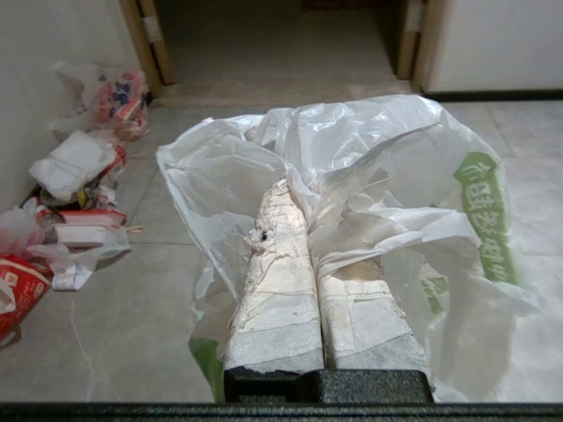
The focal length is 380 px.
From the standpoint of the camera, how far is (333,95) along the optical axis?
162.6 centimetres

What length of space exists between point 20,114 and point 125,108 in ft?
1.13

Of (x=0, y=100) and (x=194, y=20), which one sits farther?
(x=194, y=20)

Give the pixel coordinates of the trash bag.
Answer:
(365, 152)

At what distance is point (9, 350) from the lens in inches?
34.45

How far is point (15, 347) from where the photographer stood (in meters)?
0.88

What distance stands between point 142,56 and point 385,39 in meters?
1.25

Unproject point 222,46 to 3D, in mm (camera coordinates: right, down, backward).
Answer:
(-332, -922, -2119)

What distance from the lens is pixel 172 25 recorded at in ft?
7.98

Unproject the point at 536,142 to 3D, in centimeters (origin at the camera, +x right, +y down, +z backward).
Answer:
(87.1, -23.3, -130.7)

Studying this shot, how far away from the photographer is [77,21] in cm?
141.4

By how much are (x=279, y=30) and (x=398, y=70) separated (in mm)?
896

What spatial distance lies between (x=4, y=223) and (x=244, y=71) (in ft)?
4.22

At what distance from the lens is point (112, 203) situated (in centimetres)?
120.1

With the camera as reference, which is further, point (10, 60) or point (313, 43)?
point (313, 43)

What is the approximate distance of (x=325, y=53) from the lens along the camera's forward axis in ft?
6.42

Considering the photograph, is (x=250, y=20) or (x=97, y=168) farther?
(x=250, y=20)

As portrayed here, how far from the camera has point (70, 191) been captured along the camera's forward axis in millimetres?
1102
